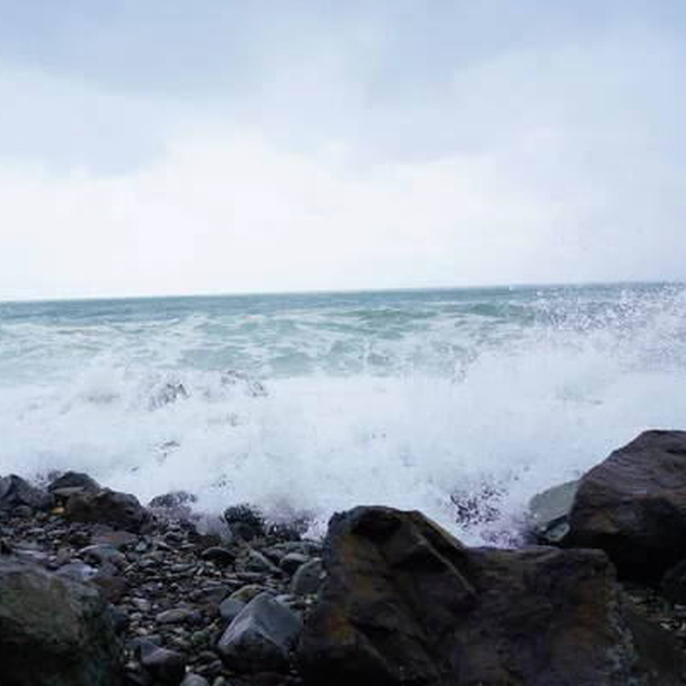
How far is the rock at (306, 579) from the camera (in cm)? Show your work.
Opposite edges: (317, 557), (298, 597)
Physical size ≈ 22.3 cm
Apparent size = √((317 − 298)² + (597 − 557)²) = 44 px
Focal length ≈ 620 px
Distance = focal length × physical size / apparent size = 620 × 22.3 / 44 = 314.2 cm
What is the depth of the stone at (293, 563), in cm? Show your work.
Opposite edges: (285, 573), (304, 554)
Physical size ≈ 15.9 cm
Apparent size = √((304 − 285)² + (573 − 554)²) = 27 px
Distance = focal length × physical size / apparent size = 620 × 15.9 / 27 = 365.1 cm
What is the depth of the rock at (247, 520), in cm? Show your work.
Opposite edges: (226, 522), (264, 522)
Physical size ≈ 29.1 cm
Apparent size = 264 − 226 = 38 px
Distance = focal length × physical size / apparent size = 620 × 29.1 / 38 = 474.8 cm
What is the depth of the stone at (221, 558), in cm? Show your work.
Opposite edges: (201, 554), (237, 558)
Physical size ≈ 22.0 cm
Apparent size = √((237 − 201)² + (558 − 554)²) = 36 px
Distance = focal length × physical size / apparent size = 620 × 22.0 / 36 = 378.9 cm
